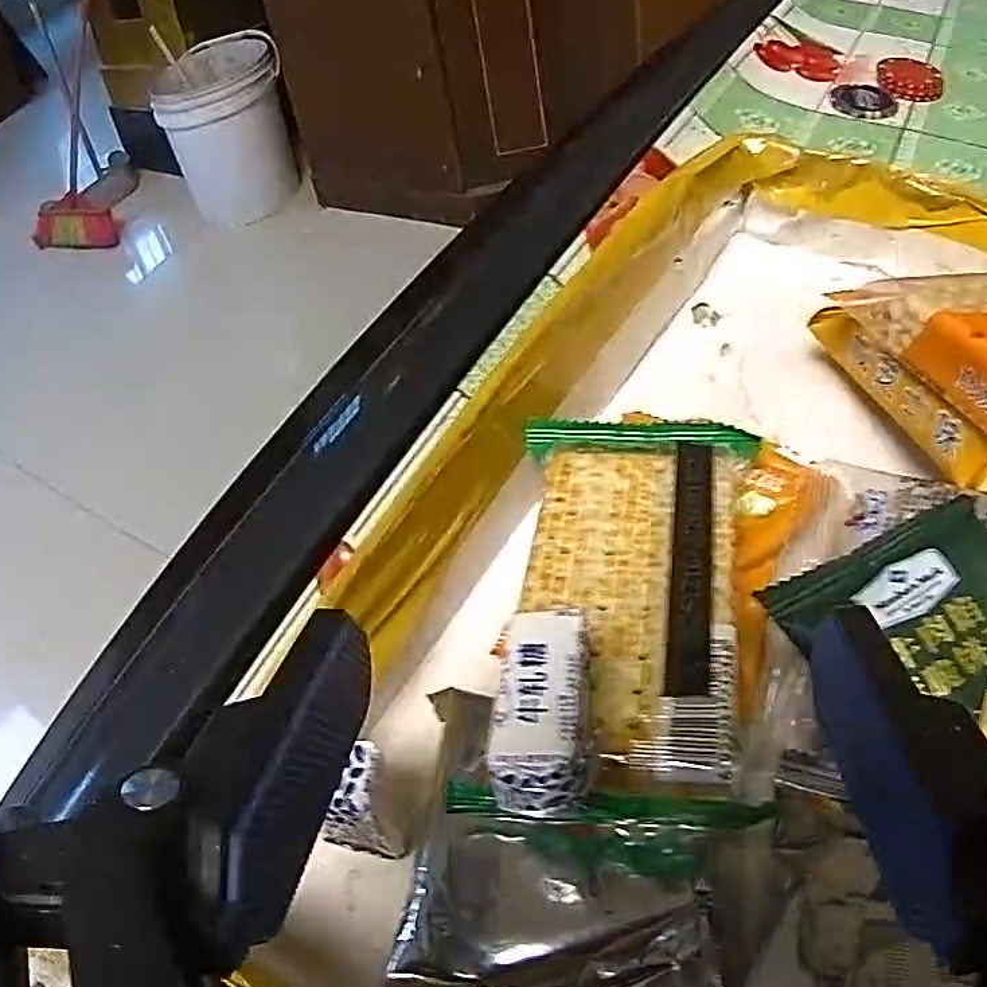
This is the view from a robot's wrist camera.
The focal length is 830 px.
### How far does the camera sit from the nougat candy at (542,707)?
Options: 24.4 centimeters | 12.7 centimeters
12.7 centimeters

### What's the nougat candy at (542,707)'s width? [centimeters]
1.6 centimeters

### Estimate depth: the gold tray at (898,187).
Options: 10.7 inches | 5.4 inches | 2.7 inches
10.7 inches

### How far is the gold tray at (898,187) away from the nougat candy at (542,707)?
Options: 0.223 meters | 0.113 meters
0.223 meters

